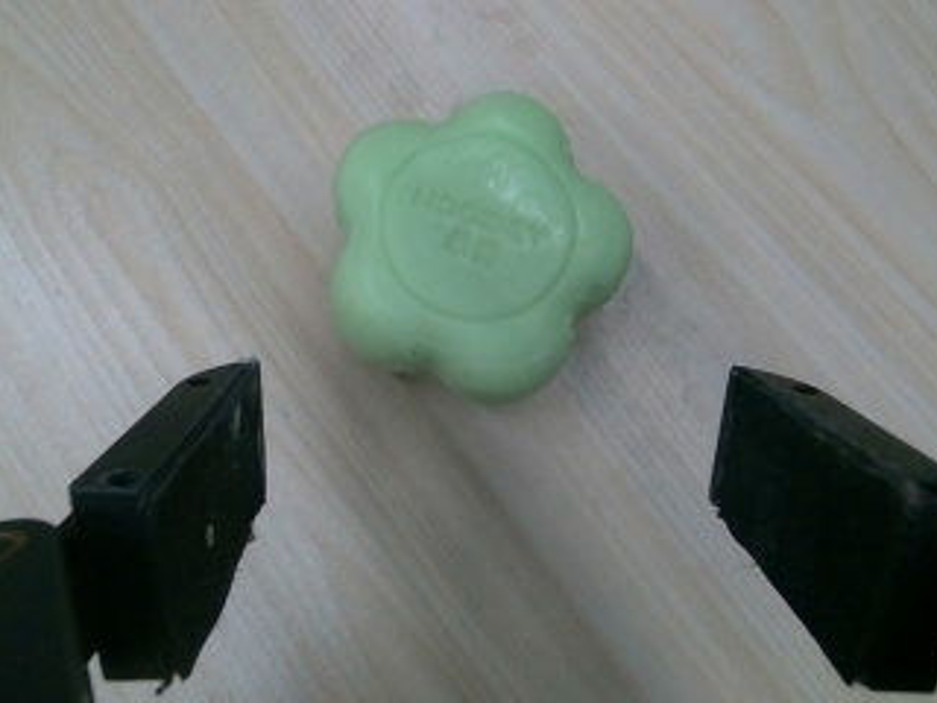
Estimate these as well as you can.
How wide does the hand have to open to take the pale green flower-shaped soap at <490, 241>? Measure in centimetres. Use a full sentence.
Answer: From the image, the width of the pale green flower-shaped soap at <490, 241> is estimated at 5.8 cm.
